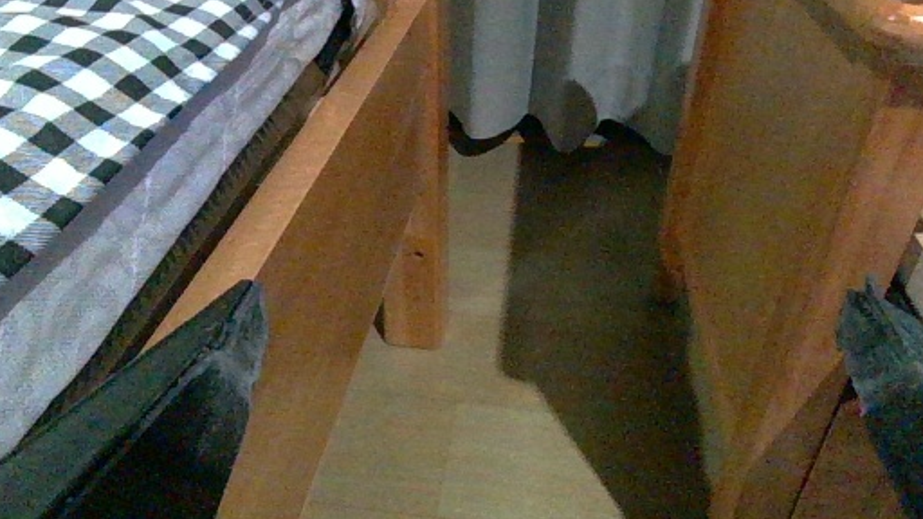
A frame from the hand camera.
> How far do I shift left or right to line up with the checked mattress seen at (73, 44)? In centimeters, please. Leave out the unit. Use signs: + is right.
-14.6
> how far forward must the claw go to be level with the checked mattress seen at (73, 44)
In centimeters, please. Leave out the unit.
14.9
